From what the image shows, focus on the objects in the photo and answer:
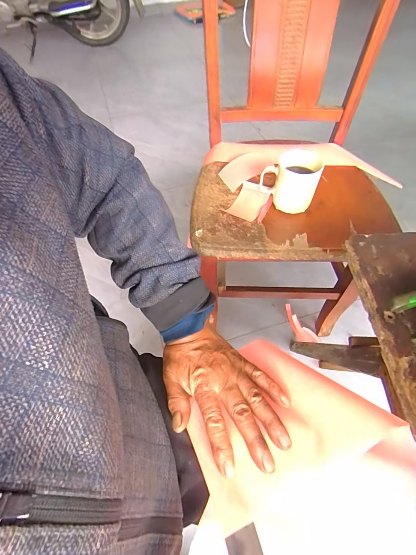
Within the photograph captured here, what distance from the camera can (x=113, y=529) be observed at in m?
0.156

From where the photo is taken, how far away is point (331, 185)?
66.1 centimetres

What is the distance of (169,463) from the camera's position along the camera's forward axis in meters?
0.286

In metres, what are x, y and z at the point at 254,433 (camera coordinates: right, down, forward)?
(0.049, 0.163, 0.294)

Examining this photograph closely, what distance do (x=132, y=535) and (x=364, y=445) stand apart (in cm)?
22.0

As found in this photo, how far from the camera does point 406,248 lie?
320mm

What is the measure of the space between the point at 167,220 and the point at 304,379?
0.261m

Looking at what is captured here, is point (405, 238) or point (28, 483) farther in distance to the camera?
point (405, 238)

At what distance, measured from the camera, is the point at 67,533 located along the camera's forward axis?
134 mm

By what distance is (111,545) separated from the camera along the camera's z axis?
15.4 centimetres

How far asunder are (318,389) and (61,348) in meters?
0.281

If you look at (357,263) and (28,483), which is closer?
(28,483)

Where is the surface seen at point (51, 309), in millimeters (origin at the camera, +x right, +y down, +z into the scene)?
(-83, 17, 148)

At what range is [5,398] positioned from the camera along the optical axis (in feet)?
0.438

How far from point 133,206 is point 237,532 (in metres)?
0.339

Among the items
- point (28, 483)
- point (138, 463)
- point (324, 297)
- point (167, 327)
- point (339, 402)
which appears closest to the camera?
point (28, 483)

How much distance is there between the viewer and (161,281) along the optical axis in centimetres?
33.7

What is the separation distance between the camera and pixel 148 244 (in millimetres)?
335

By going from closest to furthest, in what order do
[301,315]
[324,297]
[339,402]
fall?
1. [339,402]
2. [324,297]
3. [301,315]

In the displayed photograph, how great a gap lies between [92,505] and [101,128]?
0.339 meters

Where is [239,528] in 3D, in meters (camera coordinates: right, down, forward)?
(0.028, 0.226, 0.255)

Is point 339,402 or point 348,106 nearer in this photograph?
point 339,402

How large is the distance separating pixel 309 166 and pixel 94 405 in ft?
1.860
